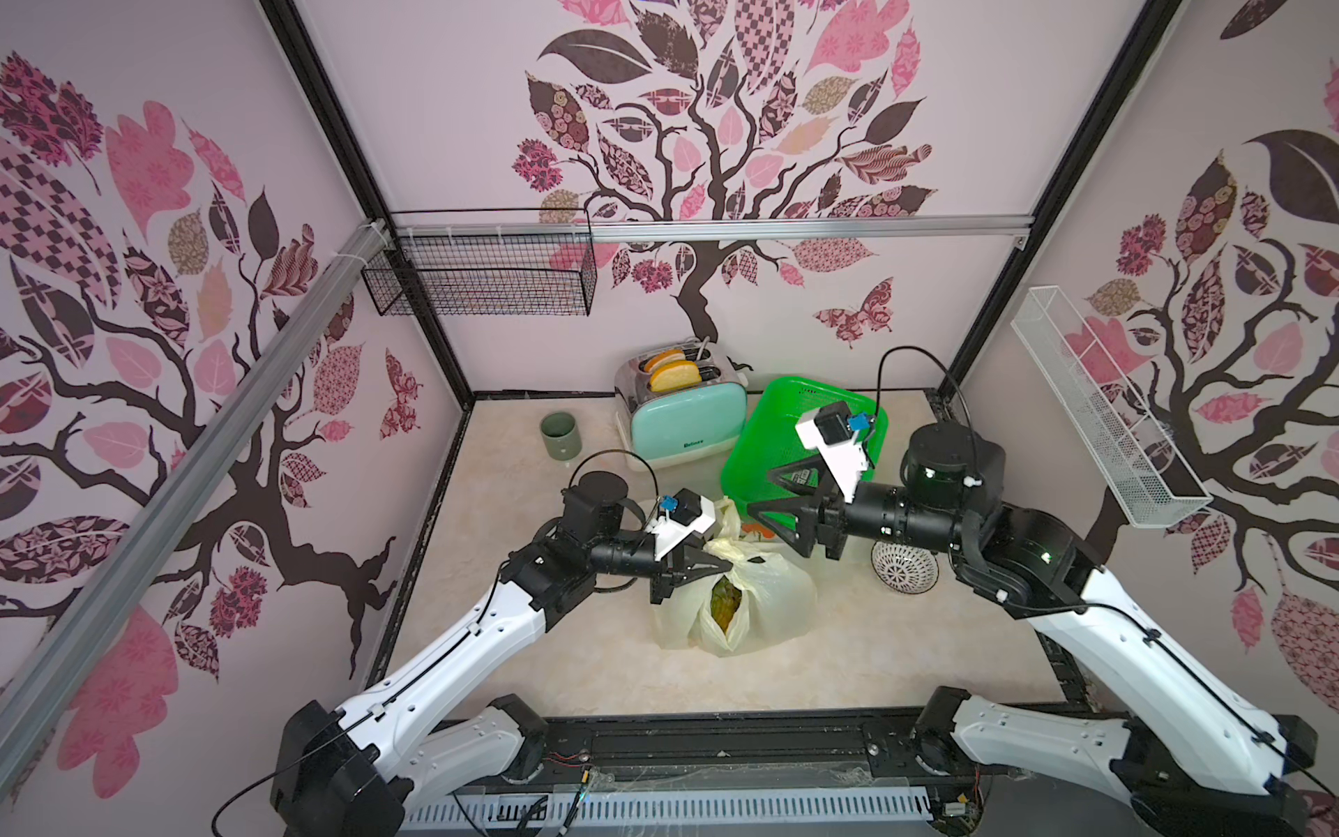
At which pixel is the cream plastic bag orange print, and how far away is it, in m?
(777, 596), 0.655 m
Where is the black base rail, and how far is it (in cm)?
(675, 755), 76.3 cm
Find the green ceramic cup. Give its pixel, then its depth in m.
(560, 432), 1.063 m
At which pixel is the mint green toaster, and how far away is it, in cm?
(657, 429), 97.7 cm
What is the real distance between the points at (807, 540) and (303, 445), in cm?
73.8
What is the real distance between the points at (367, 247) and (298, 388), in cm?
26.7
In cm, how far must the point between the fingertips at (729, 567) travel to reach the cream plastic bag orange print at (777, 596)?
7.2
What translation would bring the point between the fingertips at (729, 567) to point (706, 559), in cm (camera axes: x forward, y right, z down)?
-2.8, -3.2, -1.7
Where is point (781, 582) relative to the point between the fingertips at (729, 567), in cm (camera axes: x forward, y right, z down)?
-0.2, 6.6, 1.9
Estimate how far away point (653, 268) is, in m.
1.032
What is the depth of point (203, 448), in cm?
57.2
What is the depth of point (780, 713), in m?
0.804
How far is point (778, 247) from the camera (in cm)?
99.4
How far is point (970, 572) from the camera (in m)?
0.430
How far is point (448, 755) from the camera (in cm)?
53.0
